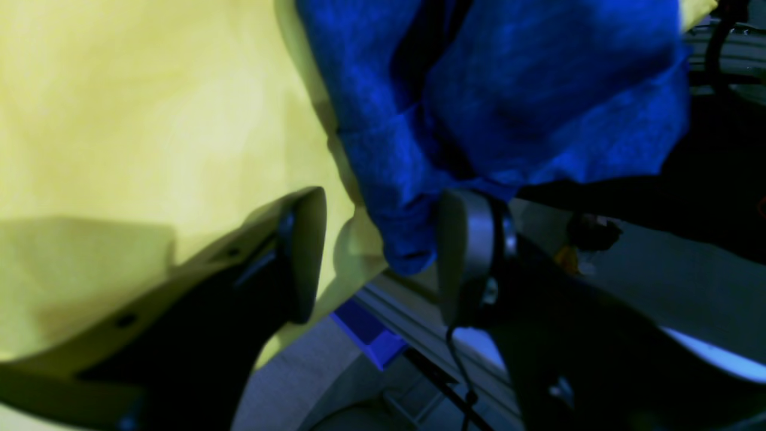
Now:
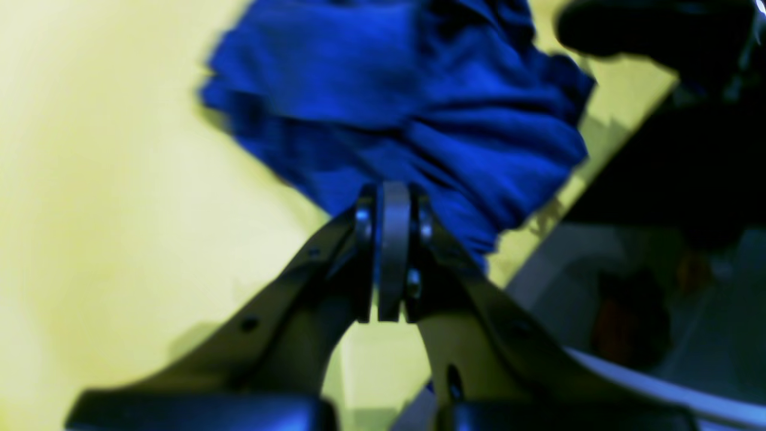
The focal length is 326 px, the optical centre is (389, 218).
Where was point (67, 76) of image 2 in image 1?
out of view
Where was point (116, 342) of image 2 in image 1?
out of view
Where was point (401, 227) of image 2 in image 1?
moved
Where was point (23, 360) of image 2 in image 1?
out of view
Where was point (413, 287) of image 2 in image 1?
on the gripper
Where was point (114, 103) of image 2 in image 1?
out of view
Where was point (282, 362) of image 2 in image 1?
on the gripper
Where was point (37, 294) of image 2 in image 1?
out of view
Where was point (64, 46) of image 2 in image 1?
out of view
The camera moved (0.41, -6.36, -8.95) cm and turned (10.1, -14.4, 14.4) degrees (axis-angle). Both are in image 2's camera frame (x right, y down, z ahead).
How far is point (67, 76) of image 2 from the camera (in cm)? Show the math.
In image 1: out of view, so can't triangulate
Depth by eye ≈ 14.7 cm
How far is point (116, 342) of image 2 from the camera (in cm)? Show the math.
In image 1: out of view, so can't triangulate
Depth by eye ≈ 15.5 cm
